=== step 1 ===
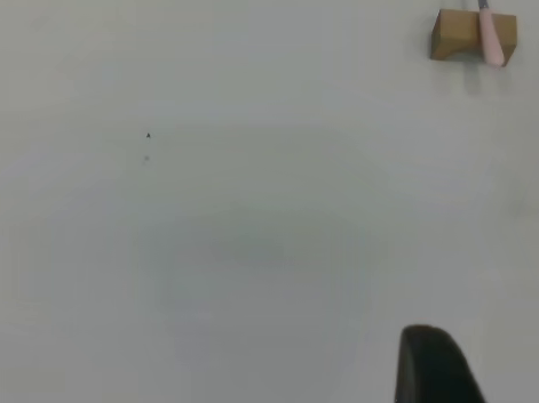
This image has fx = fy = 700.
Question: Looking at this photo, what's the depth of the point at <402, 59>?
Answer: 57.2 centimetres

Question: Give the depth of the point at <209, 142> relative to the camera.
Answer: 53.7 centimetres

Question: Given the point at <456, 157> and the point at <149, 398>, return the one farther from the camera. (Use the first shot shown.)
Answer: the point at <456, 157>

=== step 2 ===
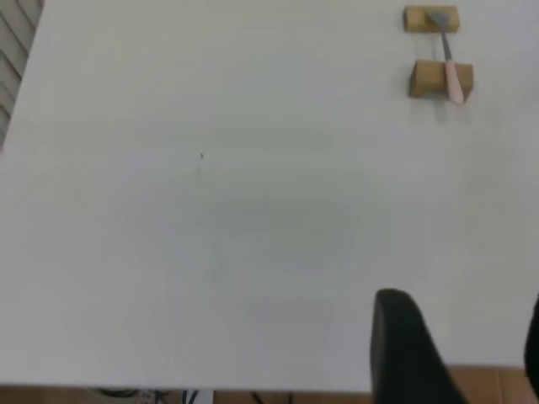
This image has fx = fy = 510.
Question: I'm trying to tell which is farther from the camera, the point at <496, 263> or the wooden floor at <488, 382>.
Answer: the wooden floor at <488, 382>

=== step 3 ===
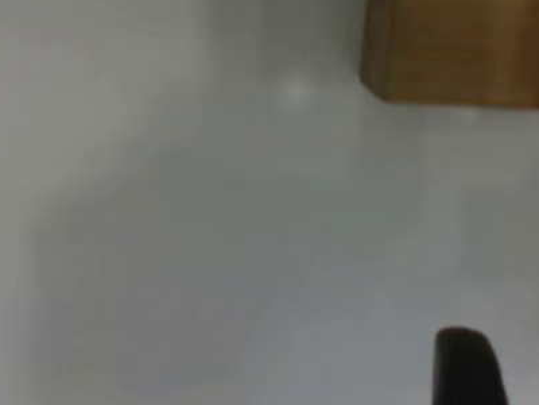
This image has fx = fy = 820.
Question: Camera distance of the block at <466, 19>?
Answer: 15.3 centimetres

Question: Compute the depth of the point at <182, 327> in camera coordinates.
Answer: 19.2 centimetres

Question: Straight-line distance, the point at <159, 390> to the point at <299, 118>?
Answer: 7.1 centimetres

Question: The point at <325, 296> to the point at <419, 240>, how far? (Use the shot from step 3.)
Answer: 2.5 centimetres

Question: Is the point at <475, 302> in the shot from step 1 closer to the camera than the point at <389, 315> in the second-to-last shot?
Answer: no

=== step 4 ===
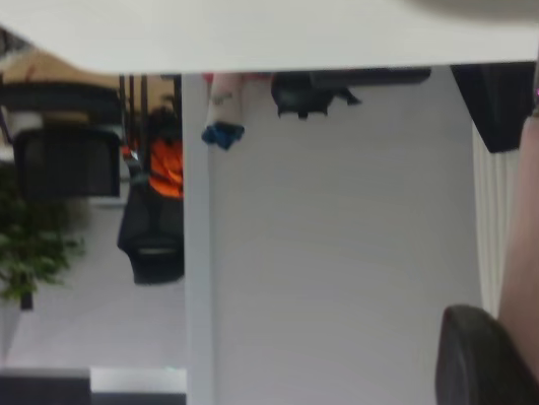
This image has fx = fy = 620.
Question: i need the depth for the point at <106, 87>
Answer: 262.3 centimetres

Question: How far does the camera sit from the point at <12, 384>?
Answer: 414.2 centimetres

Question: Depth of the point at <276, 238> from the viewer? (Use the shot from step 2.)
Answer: 50.2 centimetres

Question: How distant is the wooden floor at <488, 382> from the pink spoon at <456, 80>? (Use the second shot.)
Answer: 76.8 centimetres

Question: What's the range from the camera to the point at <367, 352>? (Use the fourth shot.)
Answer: 131.4 centimetres

